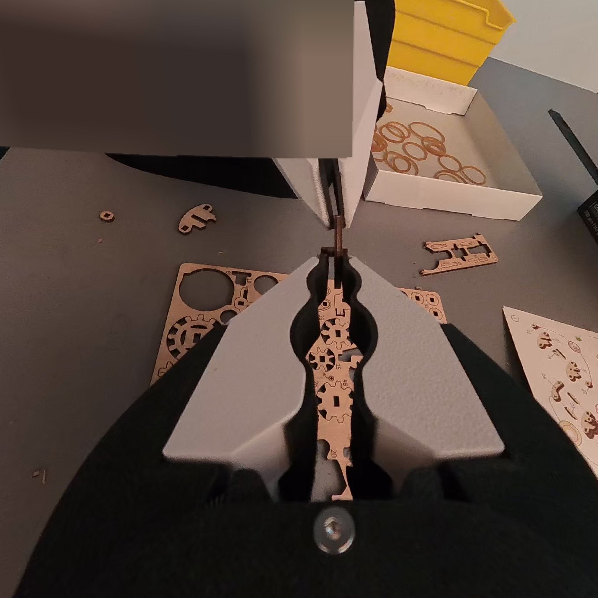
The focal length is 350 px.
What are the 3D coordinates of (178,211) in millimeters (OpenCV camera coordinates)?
(-81, -61, 251)

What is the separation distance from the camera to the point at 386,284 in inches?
4.34

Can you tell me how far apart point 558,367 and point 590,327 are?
0.249 ft

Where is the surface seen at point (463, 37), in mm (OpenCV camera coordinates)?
(182, -287, 353)

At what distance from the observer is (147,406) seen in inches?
3.08

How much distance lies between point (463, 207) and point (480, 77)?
34.9 centimetres

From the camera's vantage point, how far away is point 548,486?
5.5 centimetres

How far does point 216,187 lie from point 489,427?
0.25 meters

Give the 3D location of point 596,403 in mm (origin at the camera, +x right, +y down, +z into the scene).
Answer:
(201, 70, 214)

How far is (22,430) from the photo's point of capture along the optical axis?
17.1 centimetres

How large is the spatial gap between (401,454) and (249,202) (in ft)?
0.76

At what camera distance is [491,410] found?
0.07 meters

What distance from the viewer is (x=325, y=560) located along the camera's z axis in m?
0.05

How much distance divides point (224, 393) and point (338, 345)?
0.466ft

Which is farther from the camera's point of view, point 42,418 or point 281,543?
point 42,418

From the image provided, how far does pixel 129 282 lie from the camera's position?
0.712 ft

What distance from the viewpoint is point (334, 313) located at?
227 mm

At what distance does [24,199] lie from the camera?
23.3cm

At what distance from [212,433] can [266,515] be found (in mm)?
22
